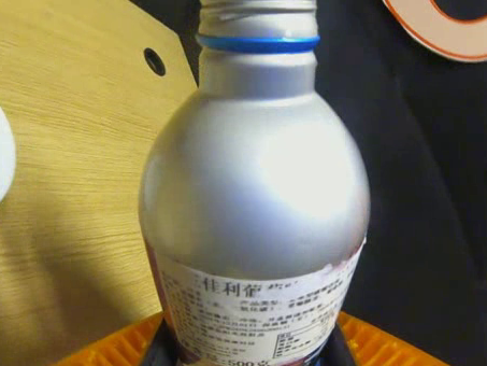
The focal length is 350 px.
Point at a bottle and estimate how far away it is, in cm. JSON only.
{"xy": [255, 203], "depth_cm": 7.1}
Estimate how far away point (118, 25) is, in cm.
48.3
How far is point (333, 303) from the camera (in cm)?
9.1
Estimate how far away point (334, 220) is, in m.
0.076
